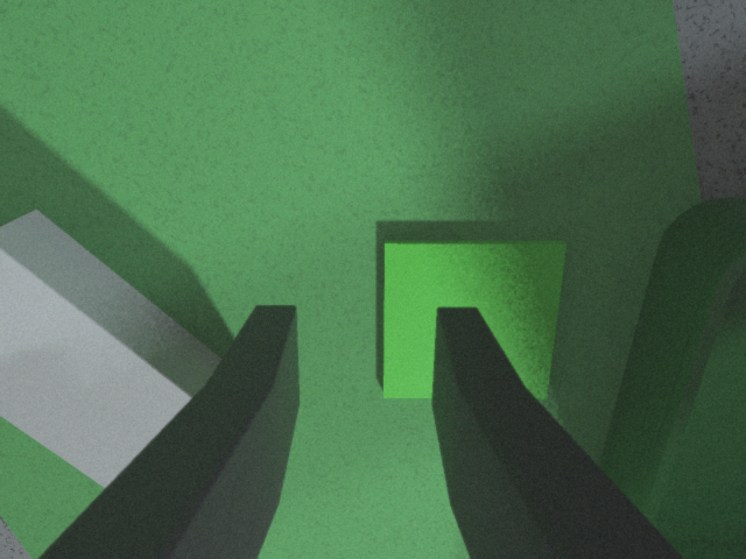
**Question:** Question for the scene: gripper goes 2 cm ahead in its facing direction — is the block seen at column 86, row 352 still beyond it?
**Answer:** Yes.

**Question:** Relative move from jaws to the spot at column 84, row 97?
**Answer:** Approximately 8.0 cm left, 4.6 cm up and 7.1 cm forward.

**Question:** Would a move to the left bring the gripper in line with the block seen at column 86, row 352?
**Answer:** Yes.

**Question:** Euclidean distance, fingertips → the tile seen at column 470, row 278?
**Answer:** 7.5 cm away.

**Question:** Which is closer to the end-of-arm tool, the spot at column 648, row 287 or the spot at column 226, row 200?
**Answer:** Closer one's the spot at column 226, row 200.

